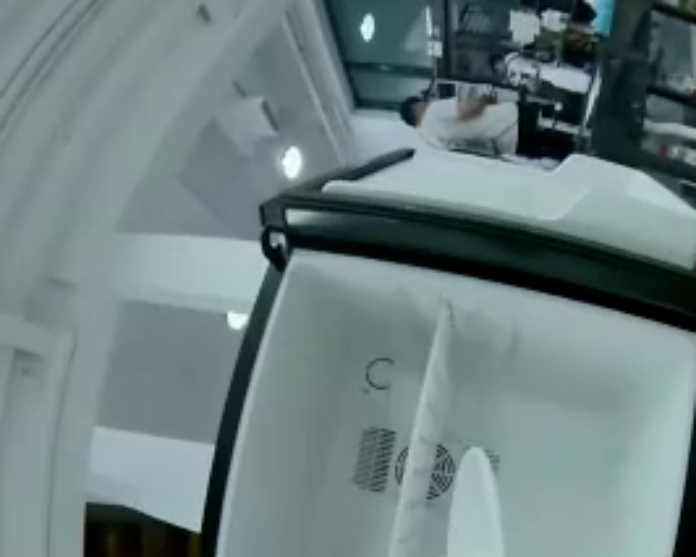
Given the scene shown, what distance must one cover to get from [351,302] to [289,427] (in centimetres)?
18.5

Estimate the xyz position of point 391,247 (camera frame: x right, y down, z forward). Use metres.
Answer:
(0.050, -0.038, 0.503)

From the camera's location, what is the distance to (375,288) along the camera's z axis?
1.754 feet

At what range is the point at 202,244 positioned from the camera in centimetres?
215.3

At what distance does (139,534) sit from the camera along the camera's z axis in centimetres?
264.4

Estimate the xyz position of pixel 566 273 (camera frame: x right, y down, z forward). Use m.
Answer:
(0.247, -0.019, 0.428)

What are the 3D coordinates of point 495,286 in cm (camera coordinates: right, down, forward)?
(17.7, 0.3, 47.6)

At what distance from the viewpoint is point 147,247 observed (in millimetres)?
2281

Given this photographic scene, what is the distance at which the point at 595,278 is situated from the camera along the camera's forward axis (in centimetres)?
41.5

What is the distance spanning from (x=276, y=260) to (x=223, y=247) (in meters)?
1.668

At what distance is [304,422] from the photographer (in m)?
0.535

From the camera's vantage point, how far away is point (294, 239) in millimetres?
538

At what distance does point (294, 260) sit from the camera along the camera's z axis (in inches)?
20.60

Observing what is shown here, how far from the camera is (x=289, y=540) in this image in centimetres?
47.1
